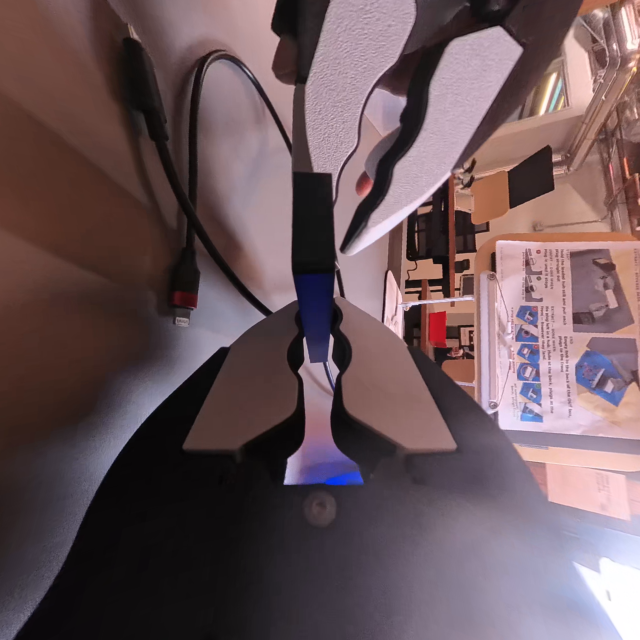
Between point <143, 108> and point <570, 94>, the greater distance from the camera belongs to point <570, 94>.
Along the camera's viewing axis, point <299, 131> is 3.8in out.
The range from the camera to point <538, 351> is 15.6in.
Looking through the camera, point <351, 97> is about 3.6in away.
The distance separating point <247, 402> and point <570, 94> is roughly 243.1in.
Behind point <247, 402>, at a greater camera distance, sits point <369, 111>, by 11.2in.
